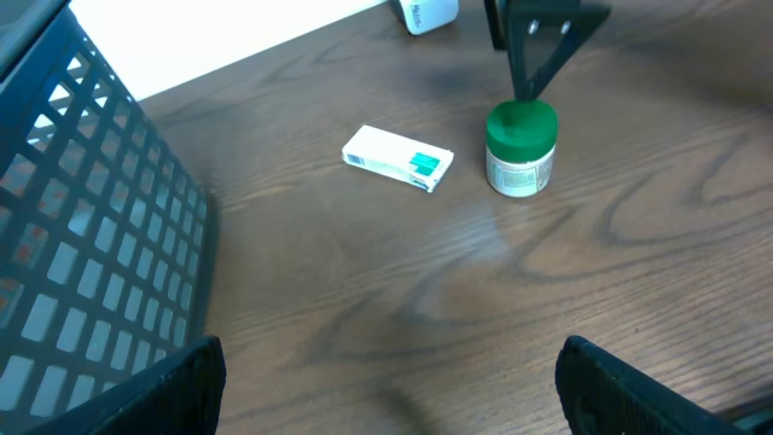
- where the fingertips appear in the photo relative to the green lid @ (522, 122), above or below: below
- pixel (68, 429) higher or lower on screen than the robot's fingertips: lower
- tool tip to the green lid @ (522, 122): 32.3 cm
